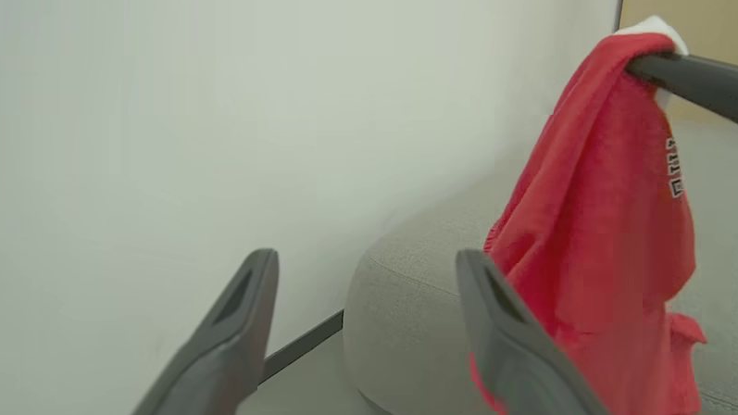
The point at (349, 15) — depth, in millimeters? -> The camera is 824 millimeters from the point at (349, 15).
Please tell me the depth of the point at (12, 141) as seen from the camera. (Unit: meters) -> Somewhere near 0.522 meters.
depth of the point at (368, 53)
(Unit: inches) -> It's roughly 34.6 inches from the lens.
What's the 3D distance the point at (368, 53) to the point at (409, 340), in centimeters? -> It's about 55.6 centimeters.
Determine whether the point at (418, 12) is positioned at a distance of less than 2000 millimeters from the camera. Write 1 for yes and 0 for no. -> 1
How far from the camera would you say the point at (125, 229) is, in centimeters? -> Maybe 64.0 centimeters.
